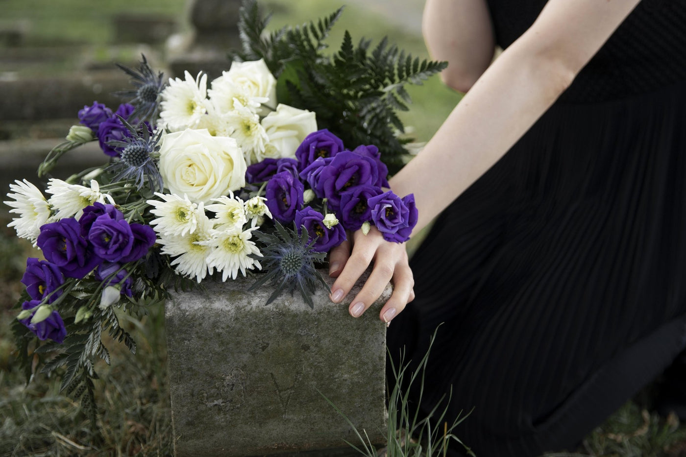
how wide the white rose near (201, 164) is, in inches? 3.3
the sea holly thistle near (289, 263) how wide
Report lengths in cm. 8.1
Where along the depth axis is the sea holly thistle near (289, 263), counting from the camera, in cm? 84.2
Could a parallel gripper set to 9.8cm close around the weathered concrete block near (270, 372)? No.
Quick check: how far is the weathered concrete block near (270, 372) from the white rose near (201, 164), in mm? 217
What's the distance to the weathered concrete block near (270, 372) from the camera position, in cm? 87.9
